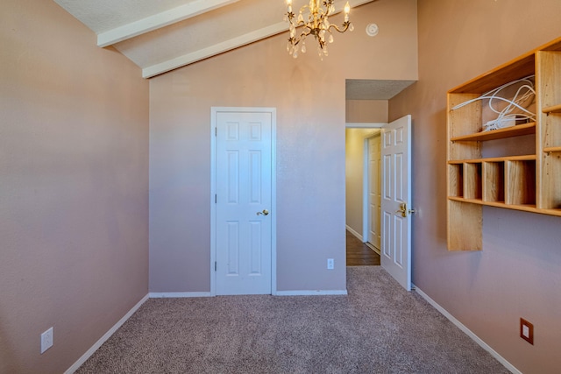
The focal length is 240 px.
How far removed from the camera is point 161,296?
2623 millimetres

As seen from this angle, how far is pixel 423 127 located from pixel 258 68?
1.90m

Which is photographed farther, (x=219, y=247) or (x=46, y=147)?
(x=219, y=247)

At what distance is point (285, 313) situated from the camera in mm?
2305

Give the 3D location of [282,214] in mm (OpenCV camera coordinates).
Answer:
(24, 301, 2658)

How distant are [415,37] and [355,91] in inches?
32.0

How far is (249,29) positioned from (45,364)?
3.01 m

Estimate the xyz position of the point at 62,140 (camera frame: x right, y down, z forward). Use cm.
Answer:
(-140, -30, 154)

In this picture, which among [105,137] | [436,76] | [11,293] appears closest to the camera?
[11,293]

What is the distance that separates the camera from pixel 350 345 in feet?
6.08

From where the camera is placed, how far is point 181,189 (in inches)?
103

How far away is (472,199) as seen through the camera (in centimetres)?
169

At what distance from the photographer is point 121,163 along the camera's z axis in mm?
2137

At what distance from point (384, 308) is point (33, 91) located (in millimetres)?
3152

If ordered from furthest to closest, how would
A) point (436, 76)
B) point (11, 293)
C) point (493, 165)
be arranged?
point (436, 76) → point (493, 165) → point (11, 293)

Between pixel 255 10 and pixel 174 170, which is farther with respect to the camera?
pixel 174 170

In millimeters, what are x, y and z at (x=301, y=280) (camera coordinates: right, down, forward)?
(229, 1044, 2668)

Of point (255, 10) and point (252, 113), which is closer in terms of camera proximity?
point (255, 10)

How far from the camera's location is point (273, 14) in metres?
2.26

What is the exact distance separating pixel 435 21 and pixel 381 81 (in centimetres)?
69

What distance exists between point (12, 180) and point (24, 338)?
87 cm

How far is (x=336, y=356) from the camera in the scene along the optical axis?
1.74 meters

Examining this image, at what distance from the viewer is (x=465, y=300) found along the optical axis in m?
2.00
